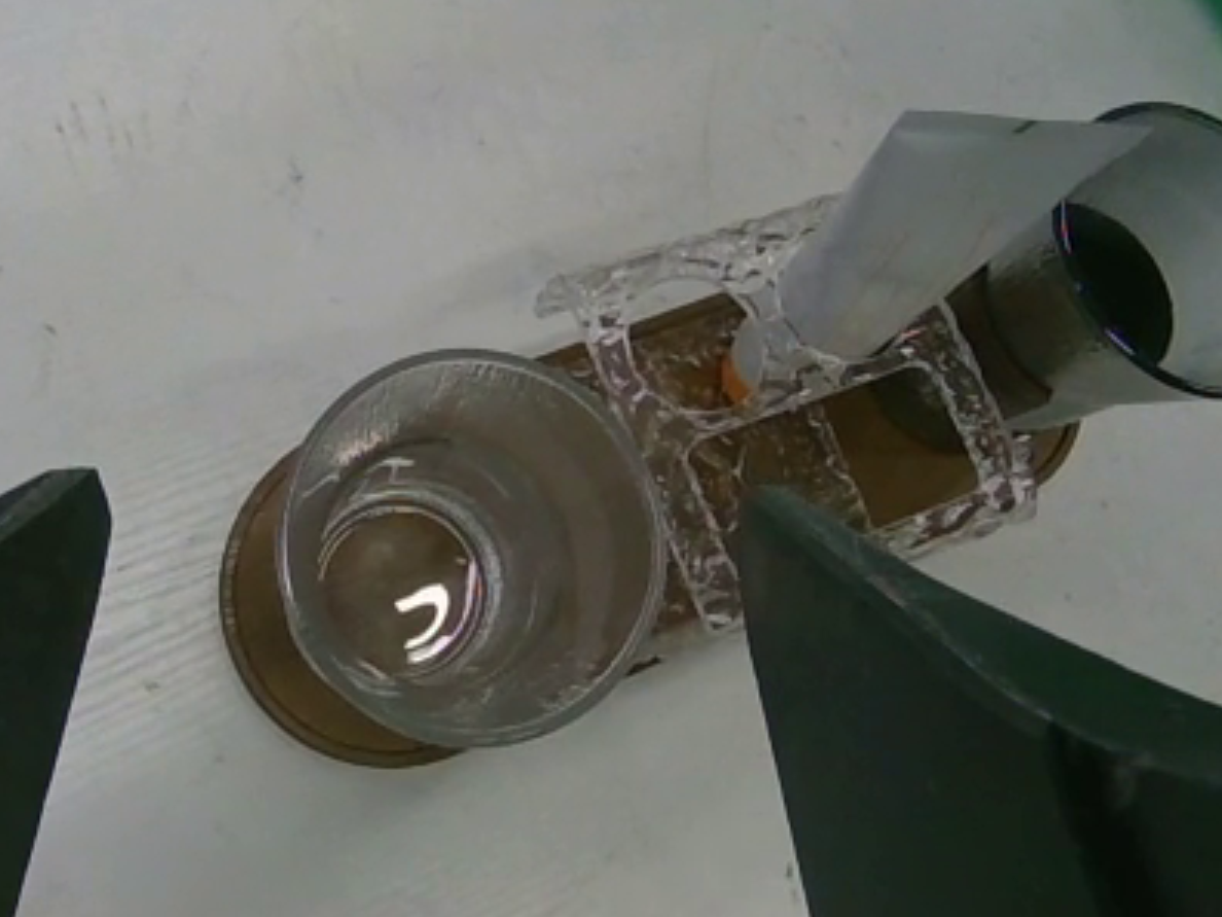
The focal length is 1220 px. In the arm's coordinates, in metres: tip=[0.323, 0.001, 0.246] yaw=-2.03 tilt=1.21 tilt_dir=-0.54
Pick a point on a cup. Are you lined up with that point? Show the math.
Cup: pixel (473, 523)
Spot straight below the gripper: (323, 624)
Error right in the image ≈ 0.040 m
Error up in the image ≈ 0.031 m
Image right, in the arm's axes = (cos(yaw), sin(yaw)) = (cos(-2.03), sin(-2.03)) = (-0.443, -0.896)
Image up, in the arm's axes = (-sin(yaw), cos(yaw)) = (0.896, -0.443)
Move = error right * image right + error up * image up = 0.040 * (-0.443, -0.896) + 0.031 * (0.896, -0.443) = (0.010, -0.050) m
Target = tip + move = (0.323, 0.001) + (0.010, -0.050) = (0.333, -0.049) m
Distance to move = sqrt(0.010^2 + (-0.050)^2) = 0.051 m
Lined up (within 0.02 m)? 0.051 >= 0.02, so no
